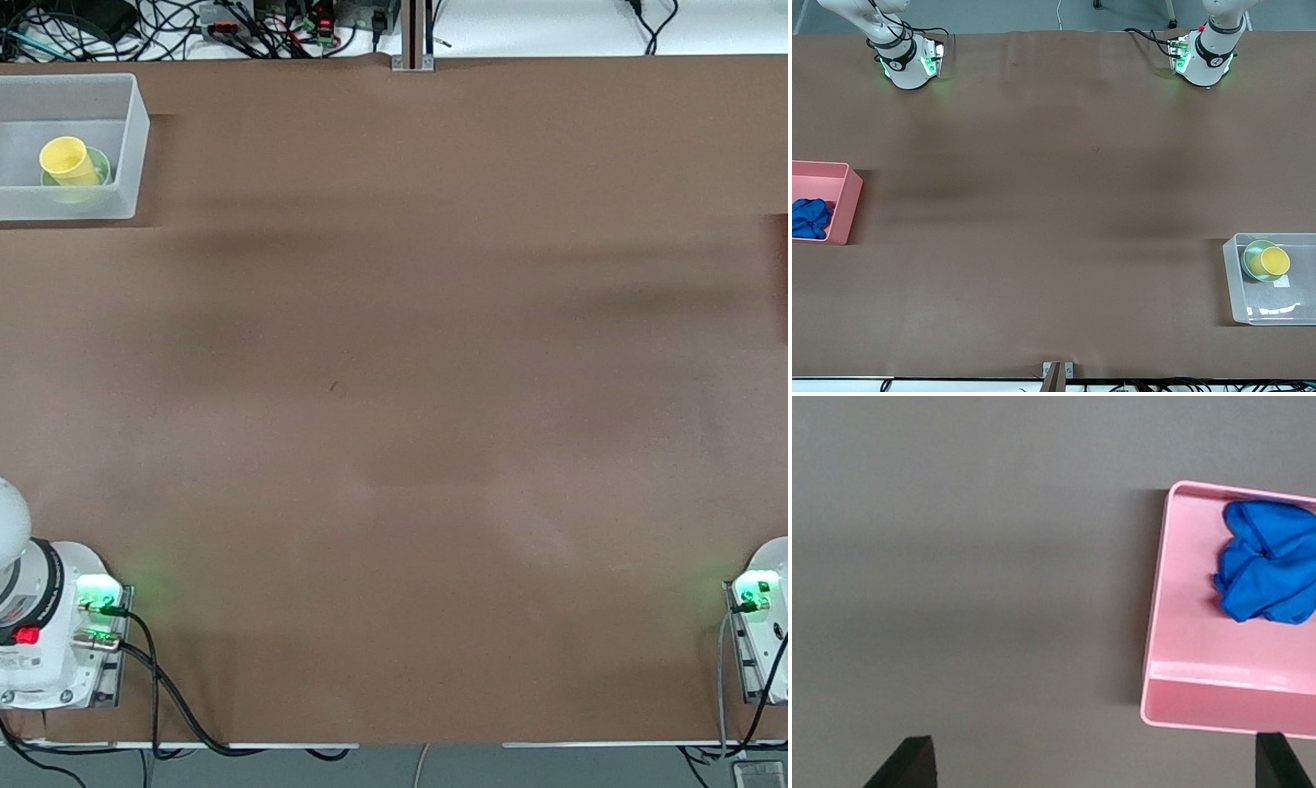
the depth at point [1169, 433] in metres?
Answer:
0.573
Can you estimate how far the bin at [1298, 710] is from point [1143, 761] in metres?
Answer:
0.194
Tell me the distance from the viewpoint to the bin at [1298, 710]. (Unit: metres)
Answer:
0.583
